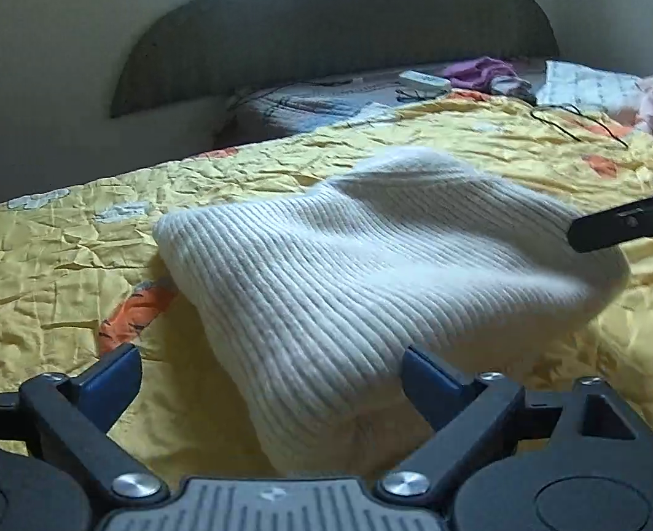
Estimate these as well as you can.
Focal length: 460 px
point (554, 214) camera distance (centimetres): 25
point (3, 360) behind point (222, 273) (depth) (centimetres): 5
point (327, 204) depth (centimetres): 30
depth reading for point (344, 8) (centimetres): 147
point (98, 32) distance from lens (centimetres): 115
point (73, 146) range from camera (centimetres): 125
